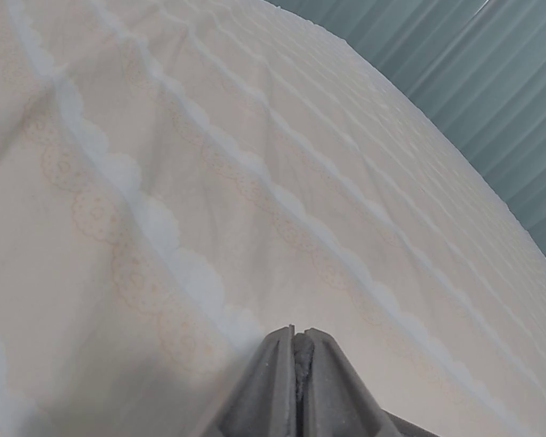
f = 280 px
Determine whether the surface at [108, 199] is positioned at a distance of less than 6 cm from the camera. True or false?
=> False
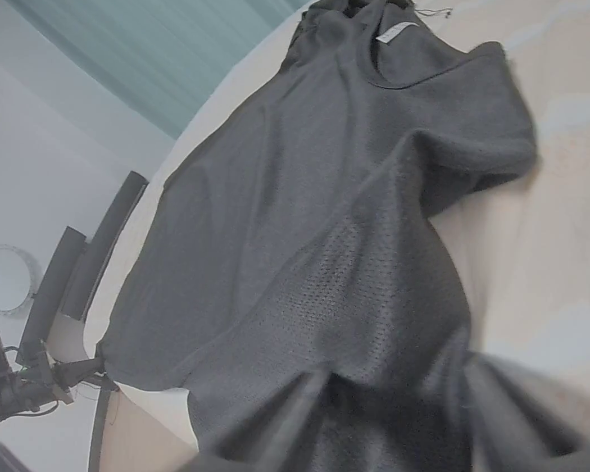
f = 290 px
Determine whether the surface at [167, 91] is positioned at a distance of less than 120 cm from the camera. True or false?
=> False
